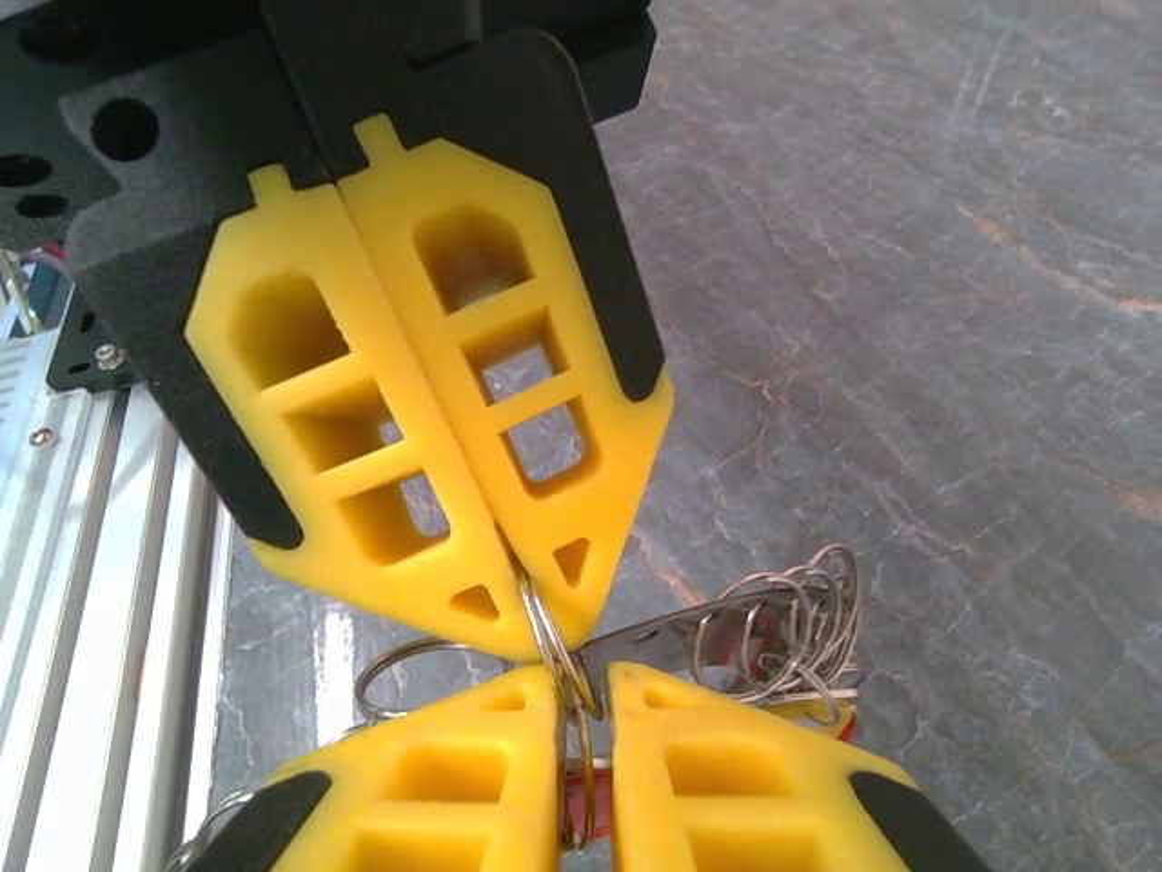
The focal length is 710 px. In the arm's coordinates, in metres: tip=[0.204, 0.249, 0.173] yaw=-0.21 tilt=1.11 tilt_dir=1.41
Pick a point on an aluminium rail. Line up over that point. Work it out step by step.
Aluminium rail: at (73, 545)
Spot straight below the gripper: (635, 854)
Offset right in the picture ≈ -0.241 m
Offset up in the picture ≈ 0.117 m
Picture right, in the arm's axes = (cos(yaw), sin(yaw)) = (cos(-0.21), sin(-0.21)) = (0.978, -0.208)
Picture up, in the arm's axes = (-sin(yaw), cos(yaw)) = (0.208, 0.978)
Move = offset right × picture right + offset up × picture up = -0.241 × (0.978, -0.208) + 0.117 × (0.208, 0.978) = (-0.211, 0.165) m
Goal = tip + move = (0.204, 0.249) + (-0.211, 0.165) = (-0.007, 0.414) m
Distance to move = √((-0.211)² + 0.165²) = 0.268 m
Lined up before moving (within 0.02 m)? 0.268 ≥ 0.02, so no
